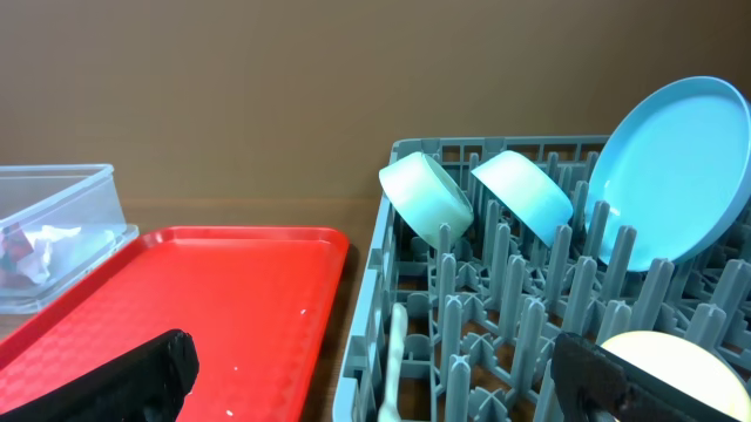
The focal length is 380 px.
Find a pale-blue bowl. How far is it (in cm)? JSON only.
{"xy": [523, 192], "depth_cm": 36.8}
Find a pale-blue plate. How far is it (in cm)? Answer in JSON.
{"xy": [669, 170], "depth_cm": 36.5}
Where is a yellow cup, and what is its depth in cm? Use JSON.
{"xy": [669, 369], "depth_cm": 16.2}
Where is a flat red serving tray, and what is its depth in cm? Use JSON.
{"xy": [223, 292], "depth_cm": 42.2}
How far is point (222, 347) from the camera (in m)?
0.347
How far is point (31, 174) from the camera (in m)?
0.539
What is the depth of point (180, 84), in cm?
59.2
